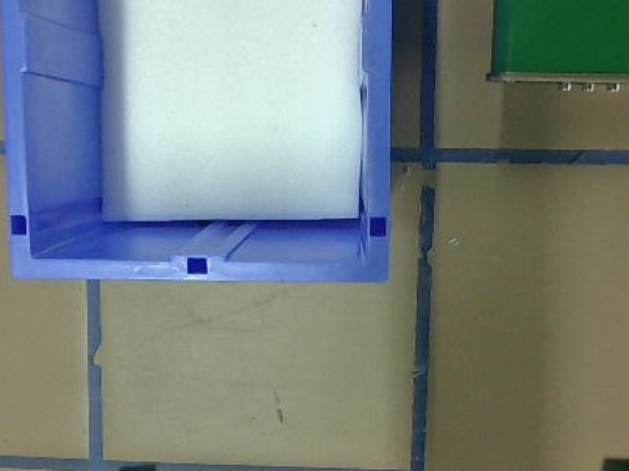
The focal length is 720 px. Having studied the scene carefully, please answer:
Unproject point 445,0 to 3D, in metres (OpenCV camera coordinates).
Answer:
(0.089, -0.160, 0.489)

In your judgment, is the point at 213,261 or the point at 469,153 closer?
the point at 213,261

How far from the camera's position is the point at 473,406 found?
1.737ft

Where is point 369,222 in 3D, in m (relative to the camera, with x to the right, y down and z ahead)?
(0.028, -0.007, 0.376)

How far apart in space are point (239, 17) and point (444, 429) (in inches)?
12.82

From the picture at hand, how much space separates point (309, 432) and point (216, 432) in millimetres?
70

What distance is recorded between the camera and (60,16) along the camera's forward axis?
0.419 m

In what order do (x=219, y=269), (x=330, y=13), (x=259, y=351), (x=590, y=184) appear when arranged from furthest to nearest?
(x=259, y=351) → (x=590, y=184) → (x=330, y=13) → (x=219, y=269)

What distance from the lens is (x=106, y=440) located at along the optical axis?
0.552m

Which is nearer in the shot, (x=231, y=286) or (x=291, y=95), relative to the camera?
(x=291, y=95)

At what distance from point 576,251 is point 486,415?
136mm

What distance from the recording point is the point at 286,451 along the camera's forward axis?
21.42 inches

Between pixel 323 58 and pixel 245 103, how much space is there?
5.9 centimetres

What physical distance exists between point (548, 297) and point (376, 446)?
167 mm

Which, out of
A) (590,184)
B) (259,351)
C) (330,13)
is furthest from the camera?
(259,351)

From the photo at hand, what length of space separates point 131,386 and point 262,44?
0.270m

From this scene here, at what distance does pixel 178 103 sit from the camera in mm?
475

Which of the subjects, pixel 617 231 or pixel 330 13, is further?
pixel 617 231

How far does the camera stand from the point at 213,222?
0.491 metres

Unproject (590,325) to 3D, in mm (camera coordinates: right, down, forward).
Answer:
(197, 64, 515)

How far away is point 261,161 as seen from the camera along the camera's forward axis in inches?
18.82

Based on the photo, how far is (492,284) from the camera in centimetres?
51.5

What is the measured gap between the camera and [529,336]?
51.9 cm
